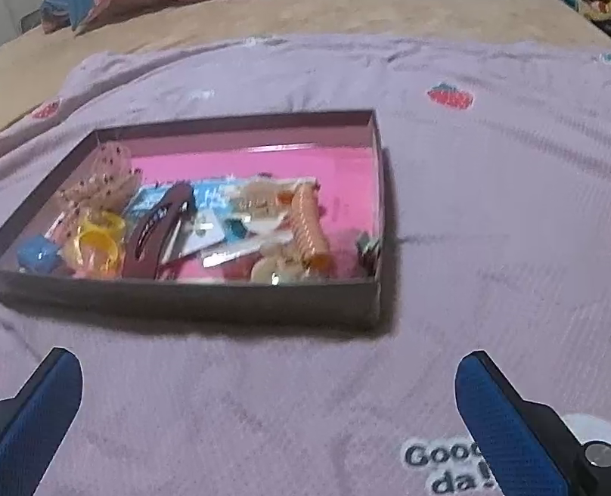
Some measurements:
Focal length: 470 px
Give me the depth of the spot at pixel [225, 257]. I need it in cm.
30.7 centimeters.
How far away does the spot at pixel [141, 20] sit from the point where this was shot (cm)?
119.0 centimeters.
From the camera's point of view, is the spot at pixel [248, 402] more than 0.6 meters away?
No.
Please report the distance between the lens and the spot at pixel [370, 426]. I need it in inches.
9.0 inches.
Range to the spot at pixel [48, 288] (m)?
0.293 meters.
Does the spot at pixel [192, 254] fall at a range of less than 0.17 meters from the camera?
No.
